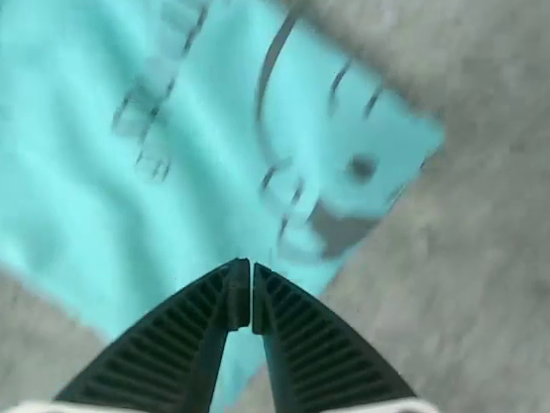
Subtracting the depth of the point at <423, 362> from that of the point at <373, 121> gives -50mm.
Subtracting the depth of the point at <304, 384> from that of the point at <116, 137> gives 93mm.
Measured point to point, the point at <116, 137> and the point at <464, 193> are 146mm apart.
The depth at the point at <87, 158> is 184mm.
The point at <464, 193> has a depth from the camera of 189mm.
